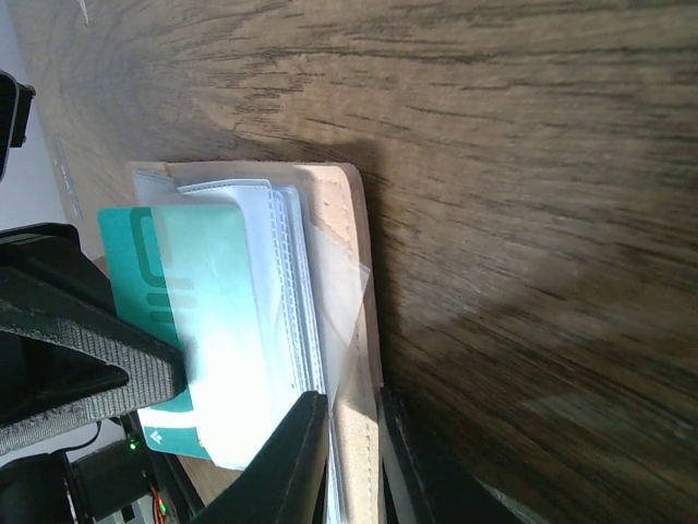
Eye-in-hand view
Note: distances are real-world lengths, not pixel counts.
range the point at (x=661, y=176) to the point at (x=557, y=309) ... 2.2 cm
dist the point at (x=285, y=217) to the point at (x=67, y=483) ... 45.6 cm
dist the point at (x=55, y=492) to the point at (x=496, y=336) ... 47.2 cm
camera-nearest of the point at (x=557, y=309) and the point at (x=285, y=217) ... the point at (x=557, y=309)
